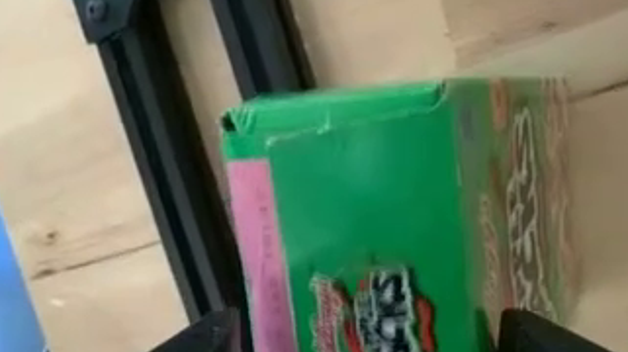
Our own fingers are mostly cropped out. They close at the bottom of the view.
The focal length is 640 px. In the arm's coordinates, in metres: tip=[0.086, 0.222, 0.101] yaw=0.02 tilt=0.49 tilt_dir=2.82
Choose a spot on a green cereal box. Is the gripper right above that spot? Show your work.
Green cereal box: at (396, 292)
Spot straight below the gripper: (379, 340)
Error right in the image ≈ 0.005 m
Error up in the image ≈ 0.011 m
Image right, in the arm's axes = (cos(yaw), sin(yaw)) = (cos(0.02), sin(0.02)) = (1.000, 0.020)
Image up, in the arm's axes = (-sin(yaw), cos(yaw)) = (-0.020, 1.000)
Move = error right · image right + error up · image up = 0.005 · (1.000, 0.020) + 0.011 · (-0.020, 1.000) = (0.005, 0.011) m
Target = tip + move = (0.086, 0.222) + (0.005, 0.011) = (0.091, 0.233) m
Distance to move = √(0.005² + 0.011²) = 0.012 m
Lined up (within 0.02 m)? 0.012 < 0.02, so yes
